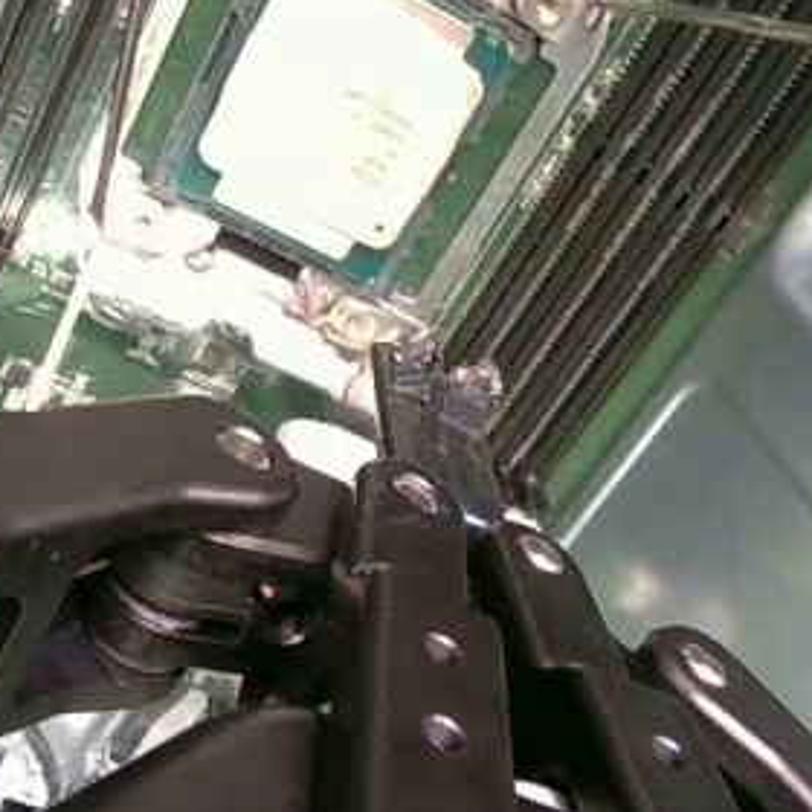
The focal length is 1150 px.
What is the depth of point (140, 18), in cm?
20.3
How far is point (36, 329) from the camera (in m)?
0.236
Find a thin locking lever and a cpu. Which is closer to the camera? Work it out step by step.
Thin locking lever: at (720, 21), depth ≈ 16.8 cm
Cpu: at (355, 111), depth ≈ 20.8 cm
Compare the depths: 16.8 < 20.8
Answer: thin locking lever
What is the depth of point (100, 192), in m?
0.216
